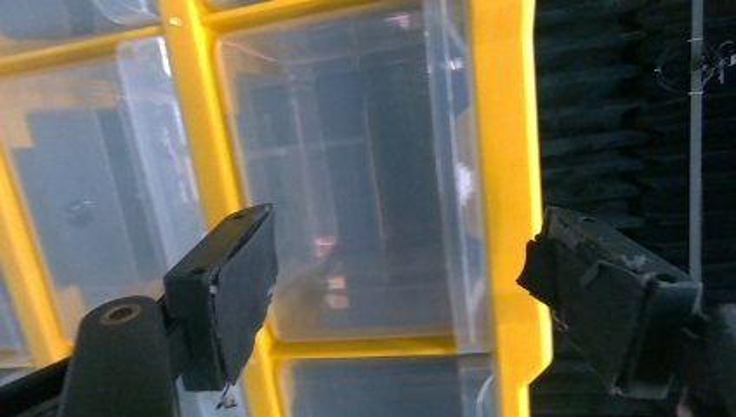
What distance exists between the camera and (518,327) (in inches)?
4.72

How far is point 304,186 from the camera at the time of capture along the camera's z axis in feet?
0.431

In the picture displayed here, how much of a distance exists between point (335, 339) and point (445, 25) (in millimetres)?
113

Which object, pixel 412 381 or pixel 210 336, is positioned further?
pixel 412 381

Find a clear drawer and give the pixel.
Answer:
[348, 174]

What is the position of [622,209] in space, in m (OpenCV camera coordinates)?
(1.198, 0.007, 1.762)

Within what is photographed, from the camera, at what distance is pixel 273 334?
146 mm

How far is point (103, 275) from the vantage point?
0.154 m

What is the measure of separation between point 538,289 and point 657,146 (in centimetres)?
204.9

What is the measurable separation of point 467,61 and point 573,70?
1.898 meters

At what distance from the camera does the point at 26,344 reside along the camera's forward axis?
0.161 m

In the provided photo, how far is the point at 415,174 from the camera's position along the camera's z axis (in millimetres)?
124

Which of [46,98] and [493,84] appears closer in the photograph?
[493,84]

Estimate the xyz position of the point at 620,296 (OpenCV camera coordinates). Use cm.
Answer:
(4.6, 1.6, 6.8)

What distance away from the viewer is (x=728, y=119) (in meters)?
1.611

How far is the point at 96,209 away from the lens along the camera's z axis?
0.149 metres

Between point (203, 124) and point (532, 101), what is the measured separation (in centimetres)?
10.5

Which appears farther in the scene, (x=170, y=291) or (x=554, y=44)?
(x=554, y=44)
